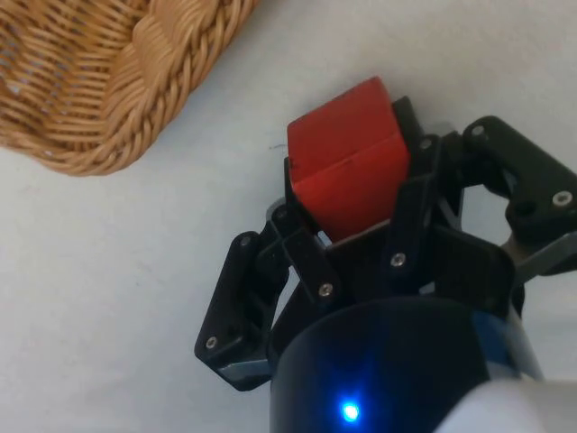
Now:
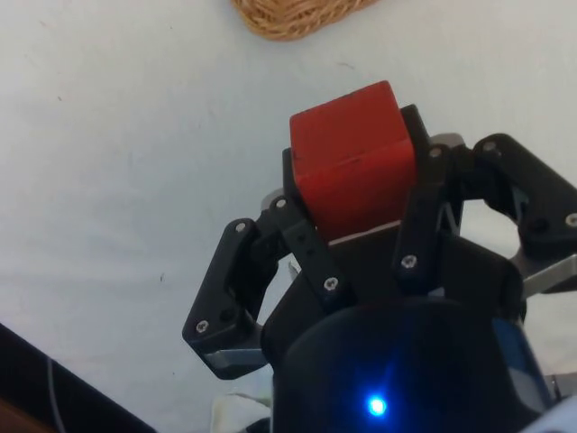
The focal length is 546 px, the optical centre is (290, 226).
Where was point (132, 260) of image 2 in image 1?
out of view
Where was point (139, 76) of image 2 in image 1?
[29, 252]
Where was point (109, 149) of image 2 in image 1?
[52, 340]
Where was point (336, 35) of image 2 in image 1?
[246, 111]
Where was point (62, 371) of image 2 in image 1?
out of view
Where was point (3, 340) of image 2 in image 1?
out of view
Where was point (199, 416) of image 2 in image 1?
out of view
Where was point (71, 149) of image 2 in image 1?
[13, 352]
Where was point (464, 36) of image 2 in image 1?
[452, 32]
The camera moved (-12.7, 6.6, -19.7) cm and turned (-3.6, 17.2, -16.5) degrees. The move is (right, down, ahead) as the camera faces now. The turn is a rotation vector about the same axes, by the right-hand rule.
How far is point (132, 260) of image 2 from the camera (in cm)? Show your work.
Same point in image 1: out of view, so can't triangulate
Depth by eye ≈ 64.6 cm
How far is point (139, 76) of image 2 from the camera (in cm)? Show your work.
Same point in image 1: (29, 252)
Lens distortion: small
With the camera's turn undone = (29, 252) rotated by (3.6, -17.2, 16.5) degrees = (-204, 100)
Disparity in x = -204 - 139 = -343 px
Pixels from centre = -204 - 290 = -494 px
Depth = (focal length · move right - pixels from centre · move ahead) / disparity = (546 · (-12.7) - (-494) · (-19.7)) / (-343) = (-6934.2 - 9731.8) / (-343) = -16666 / (-343) = 48.6 cm
